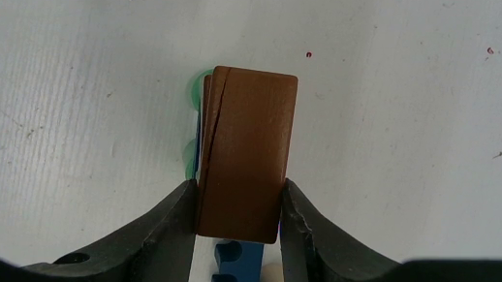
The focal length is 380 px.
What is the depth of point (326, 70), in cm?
28.9
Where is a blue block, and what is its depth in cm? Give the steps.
Position in the image: (238, 259)
Endpoints: (218, 272), (258, 276)
Size in the image = √((258 − 218)² + (276 − 272)²) = 40 px
Real size ≈ 2.9 cm
Distance from the camera = focal length × real size ÷ size in the image = 380 × 2.9 ÷ 40 = 27.6 cm
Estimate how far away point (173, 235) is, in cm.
10.2
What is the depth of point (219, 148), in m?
0.129
